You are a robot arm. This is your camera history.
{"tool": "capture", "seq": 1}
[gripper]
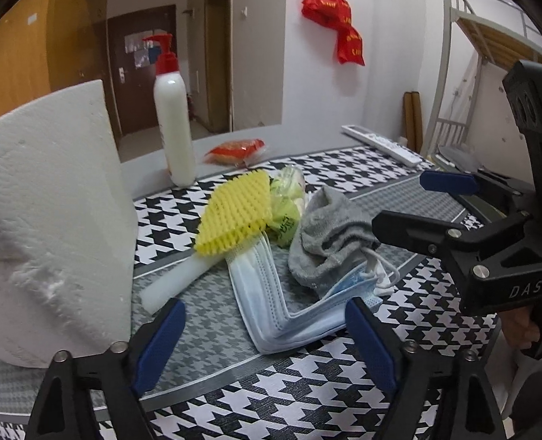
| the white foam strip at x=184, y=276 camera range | 6.5 inches. |
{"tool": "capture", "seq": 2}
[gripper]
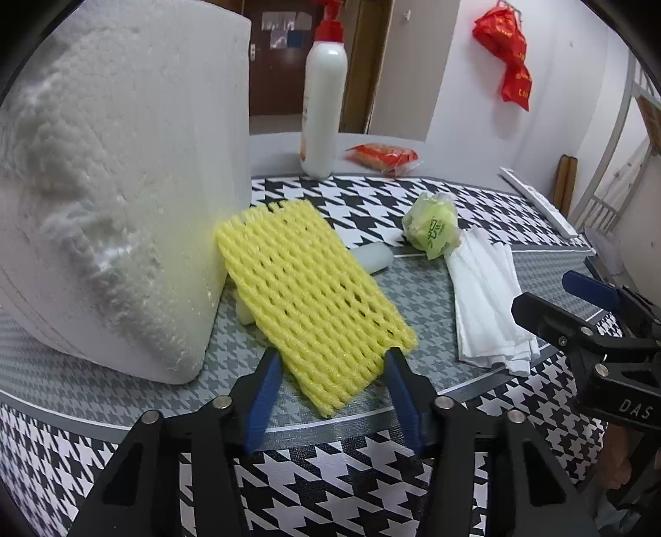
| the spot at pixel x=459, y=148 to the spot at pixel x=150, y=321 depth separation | 42.5 inches. |
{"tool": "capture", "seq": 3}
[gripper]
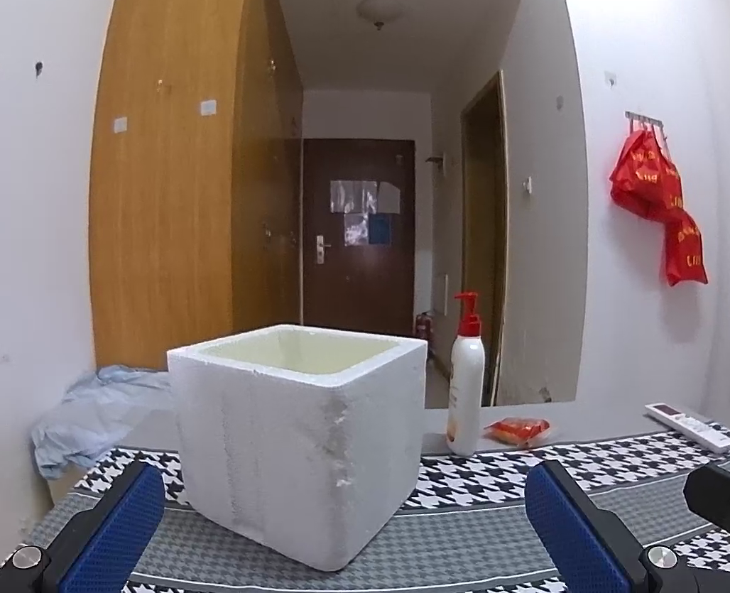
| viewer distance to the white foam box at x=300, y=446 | 11.4 inches. |
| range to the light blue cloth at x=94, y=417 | 43.6 inches. |
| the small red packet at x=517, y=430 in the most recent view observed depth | 21.1 inches. |
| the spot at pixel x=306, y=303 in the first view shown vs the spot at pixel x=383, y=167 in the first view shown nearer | The spot at pixel x=306, y=303 in the first view shown. |
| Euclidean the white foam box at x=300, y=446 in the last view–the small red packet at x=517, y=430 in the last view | 14.1 inches. |
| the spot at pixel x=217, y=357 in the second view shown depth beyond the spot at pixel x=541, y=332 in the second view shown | 1.2 inches. |
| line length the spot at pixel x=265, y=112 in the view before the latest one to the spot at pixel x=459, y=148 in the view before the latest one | 114.8 inches. |
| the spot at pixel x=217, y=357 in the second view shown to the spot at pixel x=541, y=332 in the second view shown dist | 6.6 inches. |
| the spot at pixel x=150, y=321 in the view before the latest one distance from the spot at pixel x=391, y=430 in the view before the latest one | 4.5 inches. |
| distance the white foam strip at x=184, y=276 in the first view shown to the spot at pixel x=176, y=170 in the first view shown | 5.9 inches. |
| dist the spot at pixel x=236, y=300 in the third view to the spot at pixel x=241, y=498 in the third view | 51.8 inches. |
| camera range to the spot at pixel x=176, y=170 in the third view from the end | 10.3 inches. |
